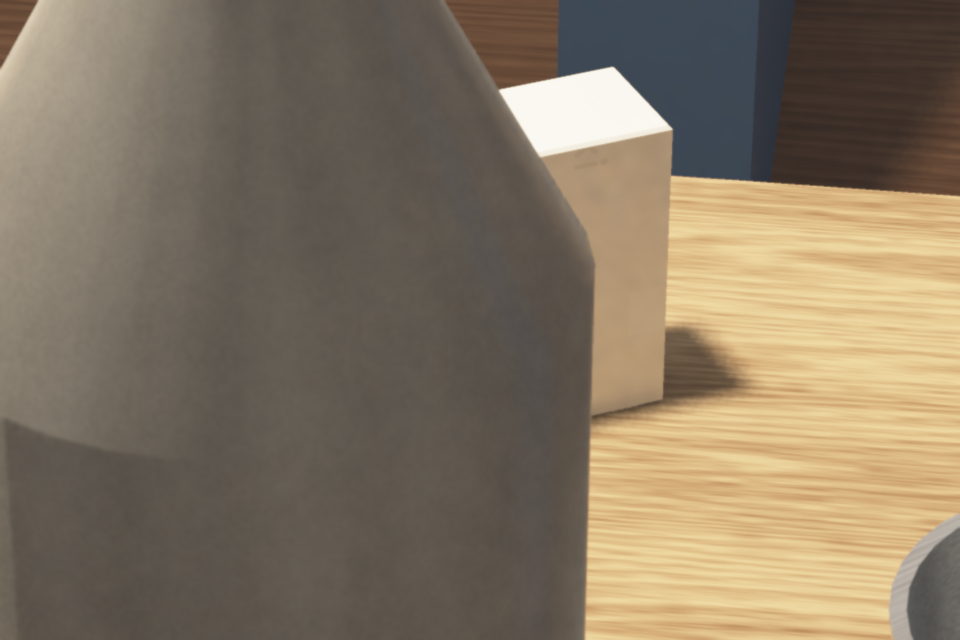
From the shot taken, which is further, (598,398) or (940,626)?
(598,398)

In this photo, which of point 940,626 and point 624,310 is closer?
point 940,626

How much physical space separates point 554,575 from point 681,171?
4.841 ft

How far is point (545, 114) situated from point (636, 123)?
20 mm

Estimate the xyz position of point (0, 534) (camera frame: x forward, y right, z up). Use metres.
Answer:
(0.501, -0.058, -0.026)

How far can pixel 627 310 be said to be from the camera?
2.958 feet

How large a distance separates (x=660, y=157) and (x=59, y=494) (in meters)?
0.41

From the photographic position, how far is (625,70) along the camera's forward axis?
1964 mm

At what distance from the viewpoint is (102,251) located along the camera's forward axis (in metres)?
0.48

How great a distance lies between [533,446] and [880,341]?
44.6 centimetres

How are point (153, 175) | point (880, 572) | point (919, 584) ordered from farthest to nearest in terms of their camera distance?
point (880, 572) → point (919, 584) → point (153, 175)

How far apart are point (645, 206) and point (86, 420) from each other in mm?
414

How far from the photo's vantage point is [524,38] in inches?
94.21

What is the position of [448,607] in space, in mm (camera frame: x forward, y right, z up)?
(504, -4, -35)

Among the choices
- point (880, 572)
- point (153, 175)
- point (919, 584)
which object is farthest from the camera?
point (880, 572)

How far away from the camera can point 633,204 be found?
0.89 metres

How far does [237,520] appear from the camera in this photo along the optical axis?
19.15 inches

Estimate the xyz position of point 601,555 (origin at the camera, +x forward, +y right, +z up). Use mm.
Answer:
(869, 26, -50)

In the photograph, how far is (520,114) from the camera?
88.5 cm

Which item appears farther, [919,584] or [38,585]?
[919,584]

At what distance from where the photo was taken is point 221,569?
0.49 meters

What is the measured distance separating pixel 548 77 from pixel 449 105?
6.114ft

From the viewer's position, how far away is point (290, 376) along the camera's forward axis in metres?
0.48
